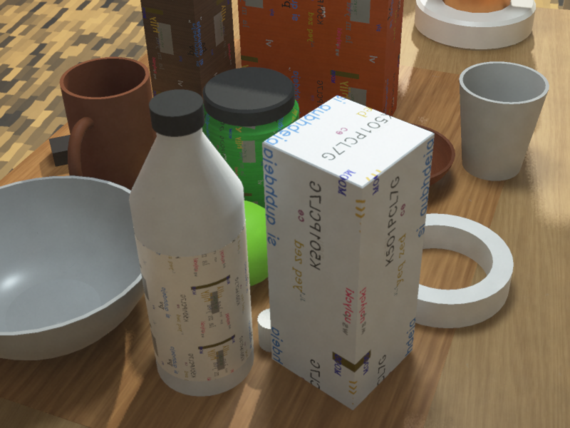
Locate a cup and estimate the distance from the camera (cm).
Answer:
(499,123), 70.6 cm

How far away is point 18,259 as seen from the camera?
654 mm

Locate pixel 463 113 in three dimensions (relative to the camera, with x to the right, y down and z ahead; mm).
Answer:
(157, -88, 730)

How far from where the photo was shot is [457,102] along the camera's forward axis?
865 mm

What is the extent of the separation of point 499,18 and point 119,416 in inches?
25.11

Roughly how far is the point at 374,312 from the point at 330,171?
10.8 cm

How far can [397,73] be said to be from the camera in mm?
823

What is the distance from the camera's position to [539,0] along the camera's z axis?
2.66 m

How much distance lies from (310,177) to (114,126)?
10.39 inches

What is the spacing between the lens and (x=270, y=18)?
783 mm

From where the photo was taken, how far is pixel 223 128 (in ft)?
2.11

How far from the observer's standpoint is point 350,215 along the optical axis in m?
0.46

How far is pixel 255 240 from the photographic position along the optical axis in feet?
2.00

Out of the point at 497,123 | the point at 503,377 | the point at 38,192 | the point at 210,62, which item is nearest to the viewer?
the point at 503,377

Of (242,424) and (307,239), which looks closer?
(307,239)

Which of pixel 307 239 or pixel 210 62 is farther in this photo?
pixel 210 62

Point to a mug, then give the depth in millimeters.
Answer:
(108,119), 668 millimeters

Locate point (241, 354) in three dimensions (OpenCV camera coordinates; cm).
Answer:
(-2.9, 9.4, 55.7)

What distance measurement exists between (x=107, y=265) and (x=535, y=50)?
57.1 cm
